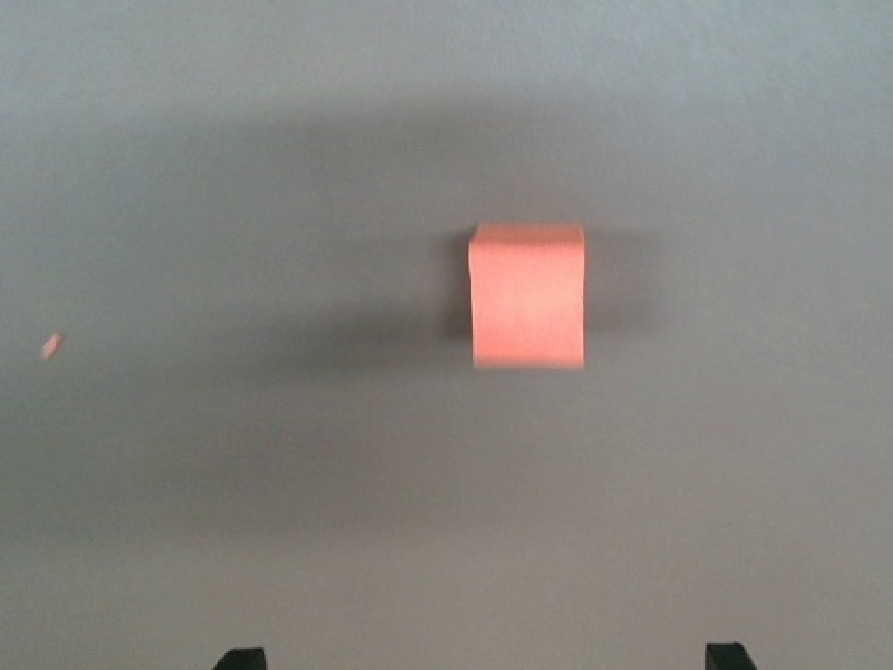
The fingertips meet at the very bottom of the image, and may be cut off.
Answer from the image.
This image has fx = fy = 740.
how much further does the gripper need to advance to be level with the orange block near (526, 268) 232 millimetres.
